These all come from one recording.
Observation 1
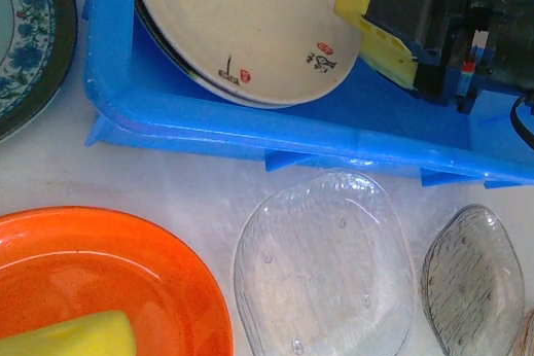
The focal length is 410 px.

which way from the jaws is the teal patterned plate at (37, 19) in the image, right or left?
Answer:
Left.
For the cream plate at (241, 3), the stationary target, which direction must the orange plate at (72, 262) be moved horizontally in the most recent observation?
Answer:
Right.
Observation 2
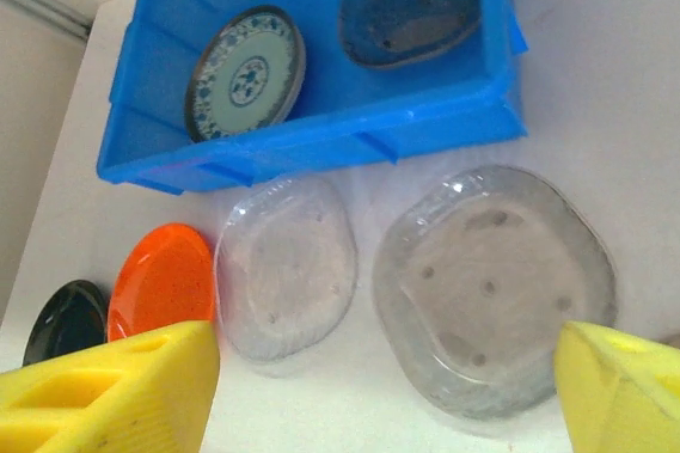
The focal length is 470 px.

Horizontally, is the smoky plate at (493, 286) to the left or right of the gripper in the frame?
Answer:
Right.
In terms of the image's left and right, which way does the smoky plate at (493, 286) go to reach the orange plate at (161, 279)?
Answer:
Left.
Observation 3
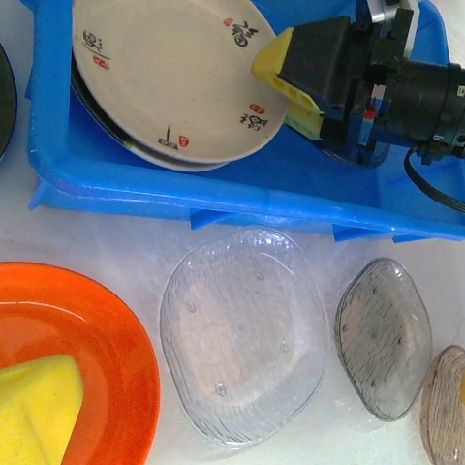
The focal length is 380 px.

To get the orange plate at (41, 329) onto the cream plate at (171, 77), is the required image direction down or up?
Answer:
Up.
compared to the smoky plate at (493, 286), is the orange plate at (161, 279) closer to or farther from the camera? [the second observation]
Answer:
Farther.
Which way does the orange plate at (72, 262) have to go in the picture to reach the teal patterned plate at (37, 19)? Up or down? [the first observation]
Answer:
Up.
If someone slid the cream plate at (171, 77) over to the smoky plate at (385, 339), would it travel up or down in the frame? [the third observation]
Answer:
Down.
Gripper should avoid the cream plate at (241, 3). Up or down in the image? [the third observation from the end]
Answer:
Down.
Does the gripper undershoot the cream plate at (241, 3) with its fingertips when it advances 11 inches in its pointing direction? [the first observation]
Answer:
No.
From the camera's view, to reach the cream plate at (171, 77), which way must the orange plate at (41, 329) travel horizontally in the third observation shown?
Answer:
Right.
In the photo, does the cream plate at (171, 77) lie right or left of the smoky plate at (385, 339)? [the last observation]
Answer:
Left.
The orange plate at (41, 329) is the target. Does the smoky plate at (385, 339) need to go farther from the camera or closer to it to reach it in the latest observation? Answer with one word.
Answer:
Closer.
